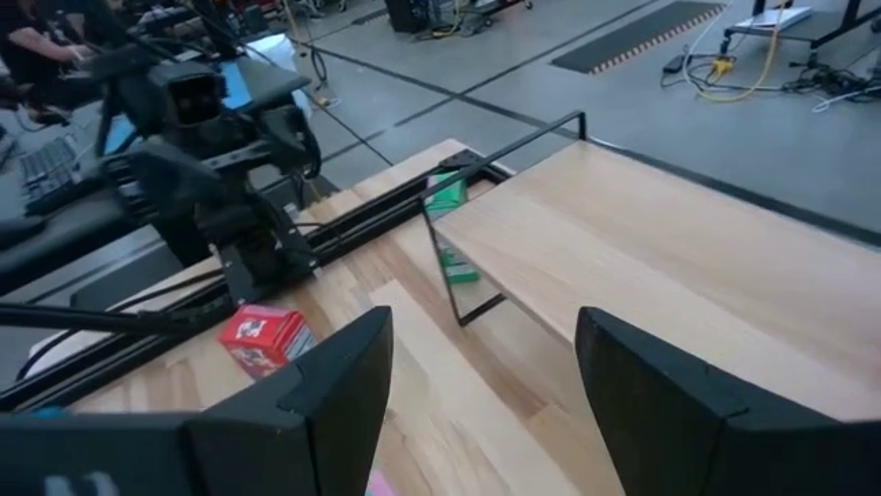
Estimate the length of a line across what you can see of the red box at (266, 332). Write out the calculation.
Real size: about 8.2 cm
Endpoints: (231, 356), (299, 311)
Size in pixels = sqrt((299 - 231)^2 + (356 - 311)^2) = 82 px
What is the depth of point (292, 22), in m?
5.115
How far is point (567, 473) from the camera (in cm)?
37.4
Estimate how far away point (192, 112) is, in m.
0.408
